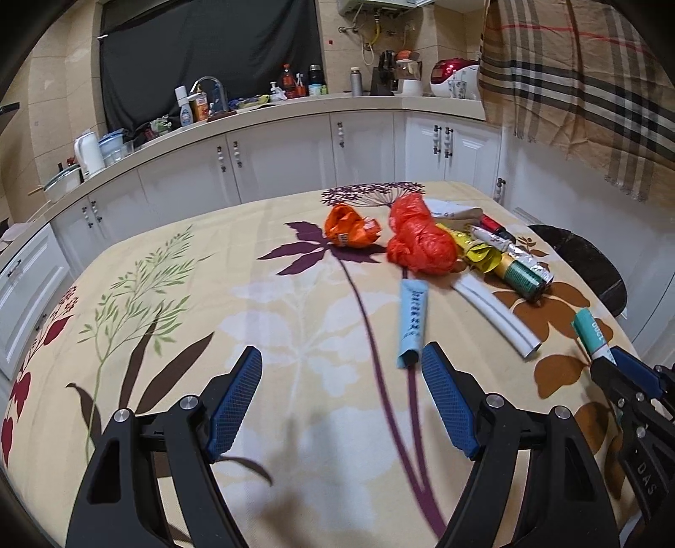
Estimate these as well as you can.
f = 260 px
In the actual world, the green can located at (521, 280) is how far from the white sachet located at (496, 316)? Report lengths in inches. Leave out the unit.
2.0
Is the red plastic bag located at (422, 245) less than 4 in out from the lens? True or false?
False
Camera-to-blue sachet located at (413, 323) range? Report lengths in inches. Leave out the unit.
6.5
